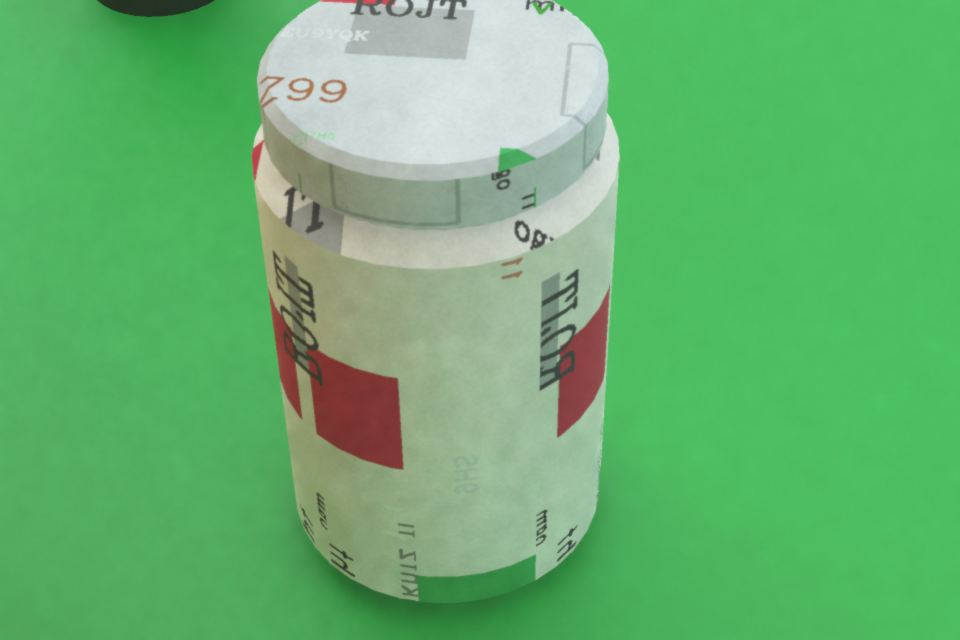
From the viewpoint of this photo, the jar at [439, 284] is 0.300 m away.
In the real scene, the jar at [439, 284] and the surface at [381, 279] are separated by 0.011 m, point to point.
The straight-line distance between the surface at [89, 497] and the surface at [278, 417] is 0.050 m.
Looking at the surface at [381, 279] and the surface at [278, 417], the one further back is the surface at [278, 417].
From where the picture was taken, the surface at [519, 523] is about 0.353 m away.
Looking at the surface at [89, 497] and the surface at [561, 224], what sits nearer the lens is the surface at [561, 224].
